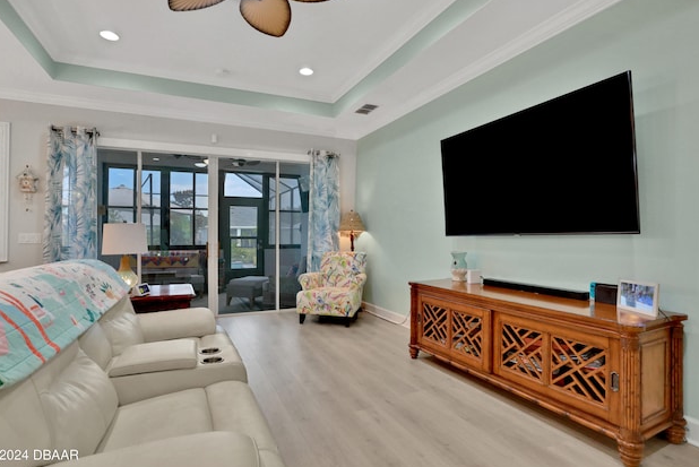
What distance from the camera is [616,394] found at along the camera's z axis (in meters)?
1.86

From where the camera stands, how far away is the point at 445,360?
2.98 meters

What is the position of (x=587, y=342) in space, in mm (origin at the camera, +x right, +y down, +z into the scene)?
(1277, 582, 1996)

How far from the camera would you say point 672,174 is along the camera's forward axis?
210 cm

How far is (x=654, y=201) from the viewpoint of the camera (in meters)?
2.17

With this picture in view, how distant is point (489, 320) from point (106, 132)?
4.54m

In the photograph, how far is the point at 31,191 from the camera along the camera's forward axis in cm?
396

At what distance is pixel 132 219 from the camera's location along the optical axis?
461 cm

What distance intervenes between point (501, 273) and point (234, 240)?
345cm

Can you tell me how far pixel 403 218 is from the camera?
4.50 meters

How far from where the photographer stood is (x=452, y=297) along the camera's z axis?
291cm

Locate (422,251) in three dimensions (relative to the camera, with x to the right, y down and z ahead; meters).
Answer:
(0.81, 0.20, 4.15)

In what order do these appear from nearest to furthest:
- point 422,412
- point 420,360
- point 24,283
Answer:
point 24,283
point 422,412
point 420,360

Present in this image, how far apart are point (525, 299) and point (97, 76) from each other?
14.6 ft

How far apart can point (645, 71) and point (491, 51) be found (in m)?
1.17

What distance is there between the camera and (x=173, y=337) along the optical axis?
234cm

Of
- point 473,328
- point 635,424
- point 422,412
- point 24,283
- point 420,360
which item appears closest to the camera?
point 24,283

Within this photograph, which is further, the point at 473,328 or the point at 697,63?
the point at 473,328

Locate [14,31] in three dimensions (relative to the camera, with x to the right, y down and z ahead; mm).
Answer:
(-2537, -1531, 2835)

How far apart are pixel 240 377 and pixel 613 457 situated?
6.24ft

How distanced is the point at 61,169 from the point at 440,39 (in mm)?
4091

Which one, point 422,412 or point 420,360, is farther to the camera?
point 420,360
